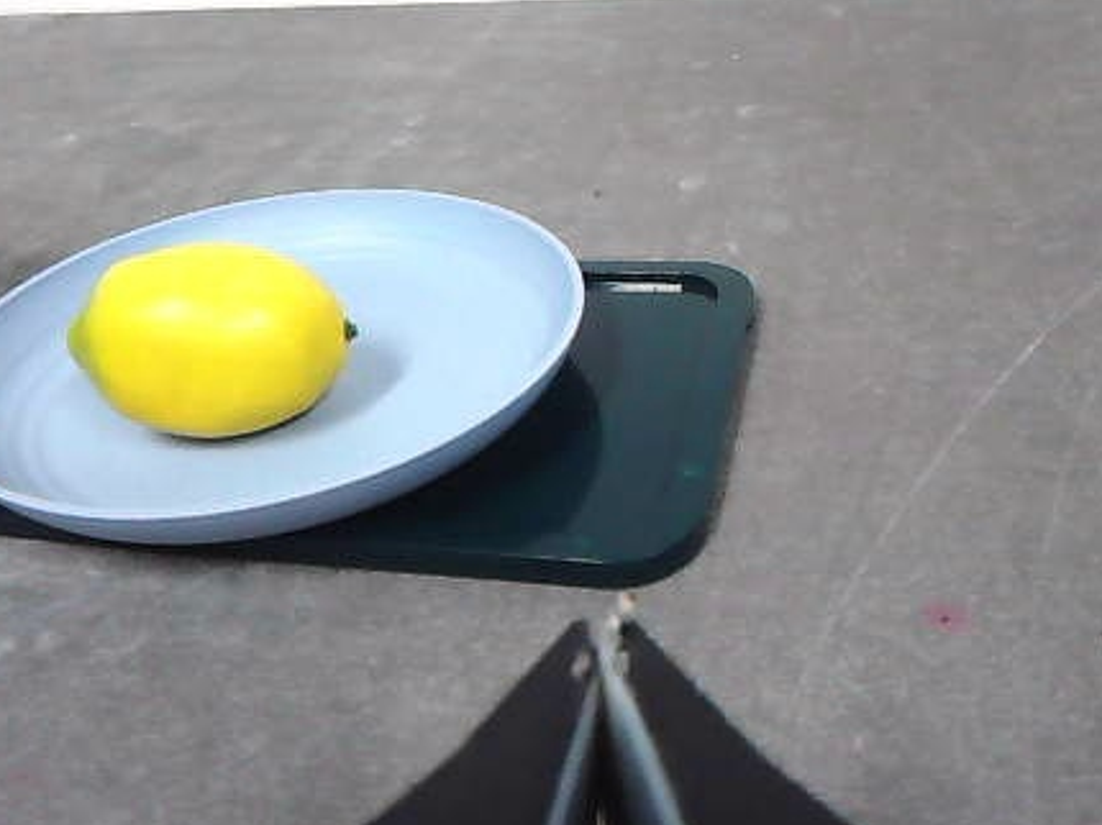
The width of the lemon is 3.0 inches.
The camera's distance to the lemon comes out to 12.5 inches.
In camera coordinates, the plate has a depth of 15.8 inches.
